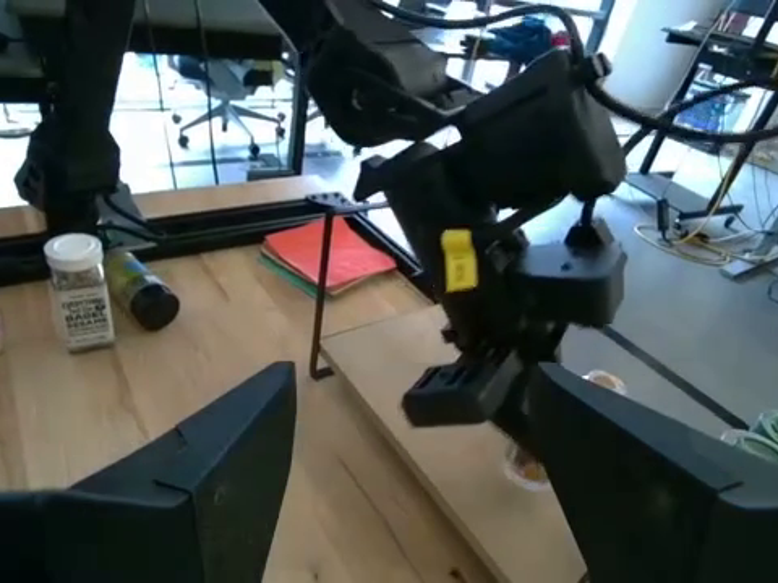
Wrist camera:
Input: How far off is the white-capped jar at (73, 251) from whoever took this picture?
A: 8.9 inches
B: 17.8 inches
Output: B
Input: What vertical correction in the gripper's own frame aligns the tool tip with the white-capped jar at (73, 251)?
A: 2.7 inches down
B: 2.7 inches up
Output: A
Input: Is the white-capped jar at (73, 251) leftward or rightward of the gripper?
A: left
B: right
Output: A
